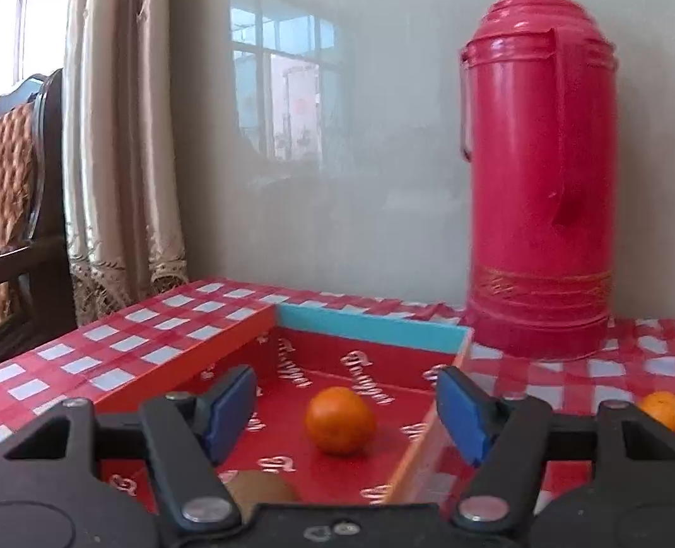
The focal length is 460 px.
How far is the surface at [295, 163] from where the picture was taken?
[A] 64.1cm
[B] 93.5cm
[A] 64.1cm

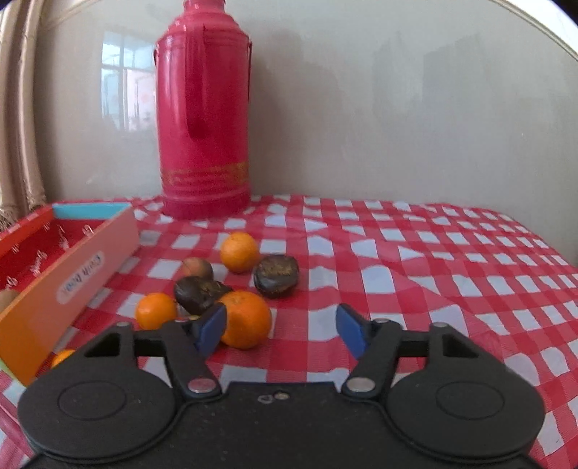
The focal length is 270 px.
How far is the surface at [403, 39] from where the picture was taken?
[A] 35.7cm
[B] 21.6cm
[A] 35.7cm

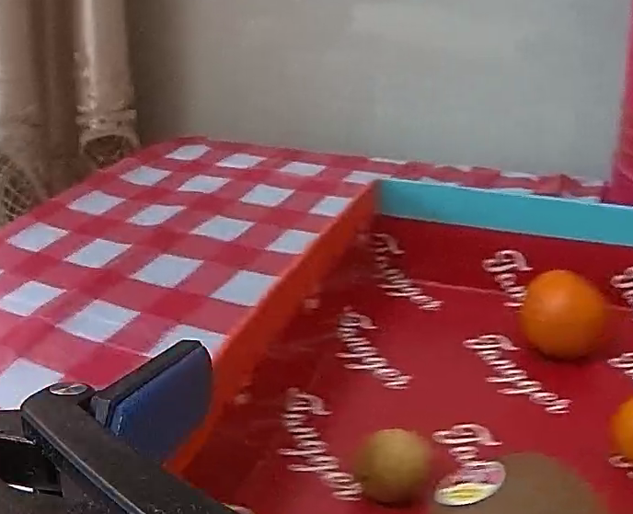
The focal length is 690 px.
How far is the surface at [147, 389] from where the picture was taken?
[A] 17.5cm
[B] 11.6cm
[B] 11.6cm

